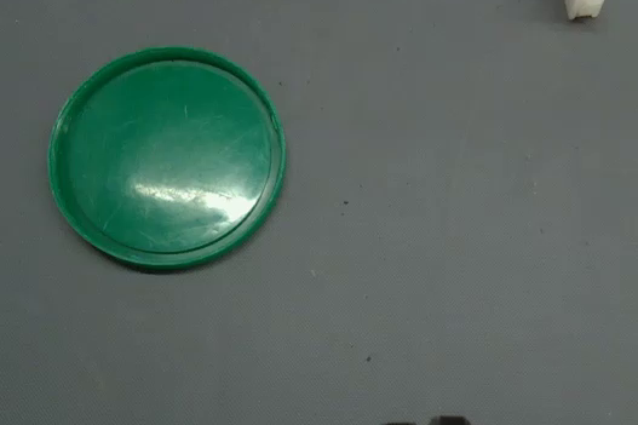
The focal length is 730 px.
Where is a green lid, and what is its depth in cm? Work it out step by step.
Pixel: (167, 147)
Endpoints: (87, 239), (249, 76)
Span in the image = sqrt((249 - 87)^2 + (239 - 76)^2) = 230 px
True span: about 8.6 cm
Distance = focal length * true span / span in the image = 730 * 8.6 / 230 = 27.3 cm
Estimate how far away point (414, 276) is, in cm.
26.9
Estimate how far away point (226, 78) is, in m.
0.287
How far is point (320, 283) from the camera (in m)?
0.268
